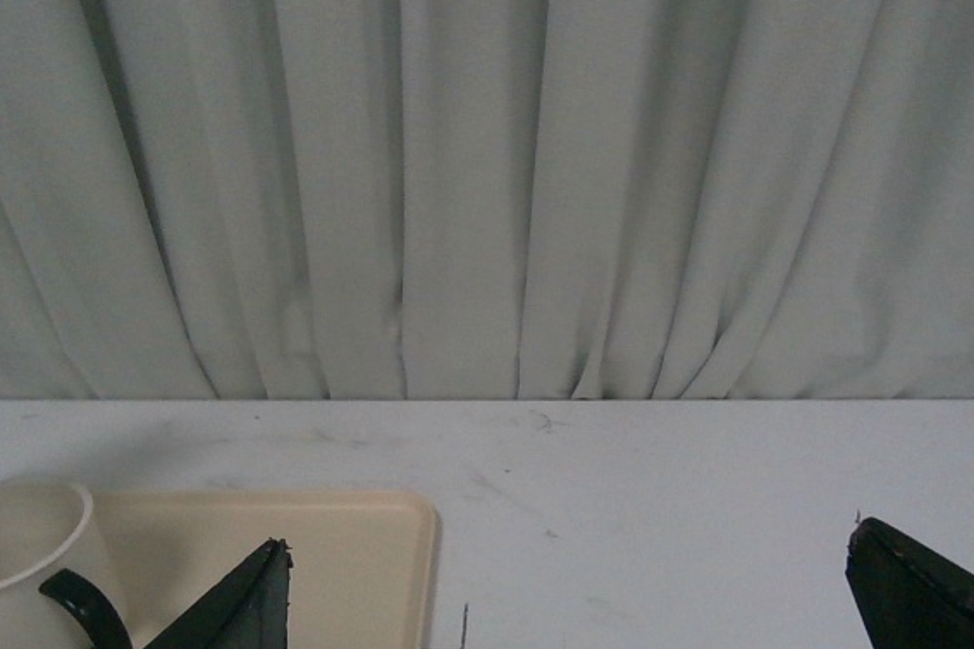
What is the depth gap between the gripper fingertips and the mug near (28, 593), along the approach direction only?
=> 16.1 centimetres
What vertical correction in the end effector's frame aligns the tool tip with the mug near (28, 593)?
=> down: 18.2 centimetres
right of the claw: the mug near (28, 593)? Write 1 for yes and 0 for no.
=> 0
